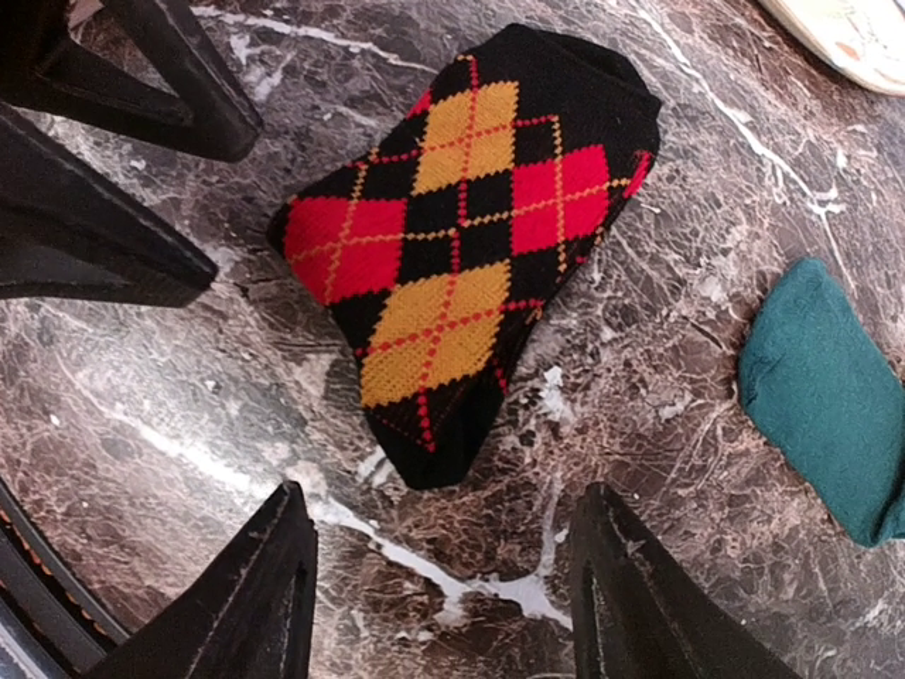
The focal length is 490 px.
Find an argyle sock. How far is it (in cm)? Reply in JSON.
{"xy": [439, 244], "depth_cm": 14.3}
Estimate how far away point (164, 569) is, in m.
0.139
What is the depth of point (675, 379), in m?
0.162
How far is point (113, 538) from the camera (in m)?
0.139
